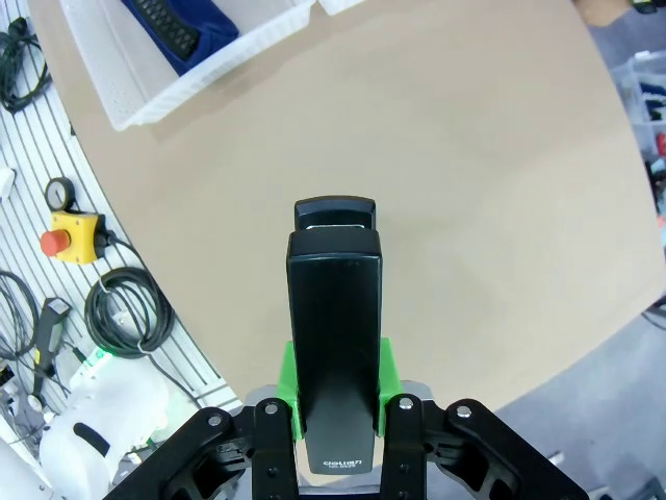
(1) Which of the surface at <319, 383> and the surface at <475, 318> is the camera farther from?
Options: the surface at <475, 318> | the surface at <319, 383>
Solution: the surface at <475, 318>
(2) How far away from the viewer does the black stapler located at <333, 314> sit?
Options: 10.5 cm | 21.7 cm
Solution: 10.5 cm
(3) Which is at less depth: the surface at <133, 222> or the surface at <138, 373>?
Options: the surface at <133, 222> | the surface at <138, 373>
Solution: the surface at <133, 222>
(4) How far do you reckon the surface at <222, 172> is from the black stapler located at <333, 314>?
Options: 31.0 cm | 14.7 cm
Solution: 31.0 cm
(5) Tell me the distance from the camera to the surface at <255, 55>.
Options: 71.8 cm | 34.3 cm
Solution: 34.3 cm
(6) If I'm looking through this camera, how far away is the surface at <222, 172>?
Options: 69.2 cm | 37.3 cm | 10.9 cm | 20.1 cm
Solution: 37.3 cm
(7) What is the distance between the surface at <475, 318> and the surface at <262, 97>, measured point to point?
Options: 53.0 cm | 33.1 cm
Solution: 33.1 cm
